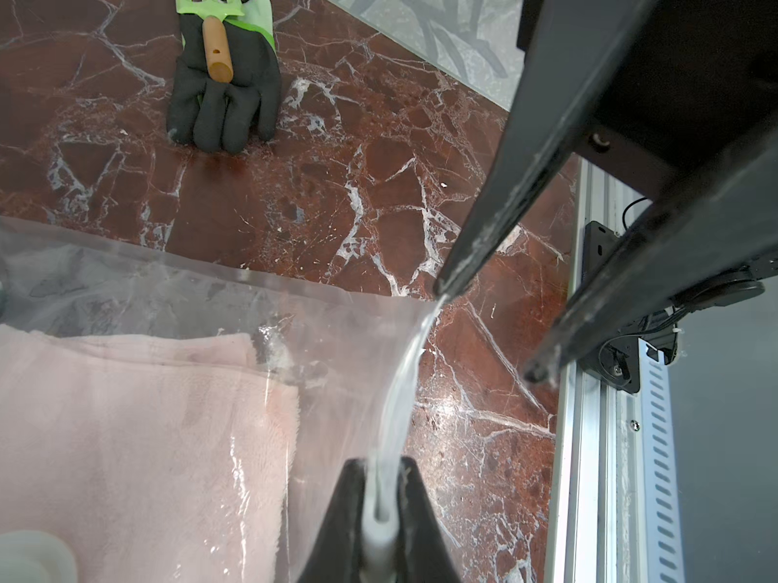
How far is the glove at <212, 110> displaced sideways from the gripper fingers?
0.16m left
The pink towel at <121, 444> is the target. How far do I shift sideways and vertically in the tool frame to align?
0.14m left; 0.06m down
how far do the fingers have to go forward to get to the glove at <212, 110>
around 0.28m
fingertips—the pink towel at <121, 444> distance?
around 0.16m
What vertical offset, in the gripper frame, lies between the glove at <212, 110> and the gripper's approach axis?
0.09m up
